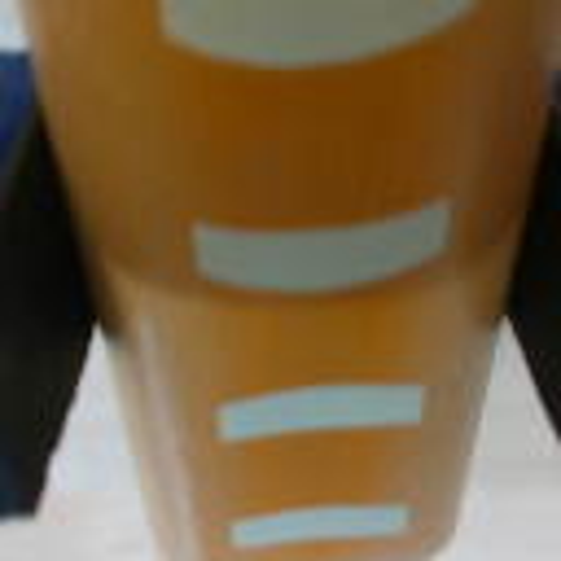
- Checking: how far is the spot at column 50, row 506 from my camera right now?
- 0.11 m
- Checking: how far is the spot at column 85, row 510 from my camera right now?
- 0.12 m
